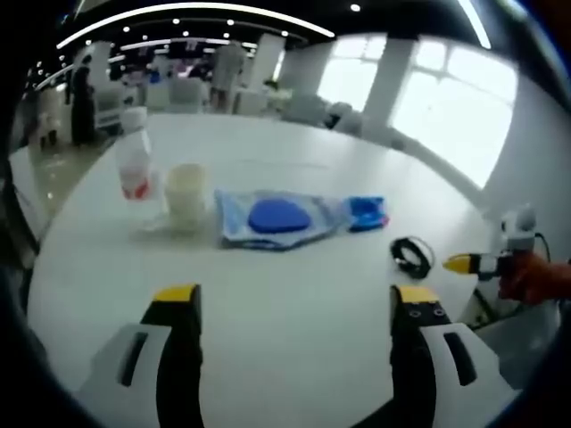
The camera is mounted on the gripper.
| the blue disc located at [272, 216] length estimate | 107 millimetres. |
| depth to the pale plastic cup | 231 millimetres. |
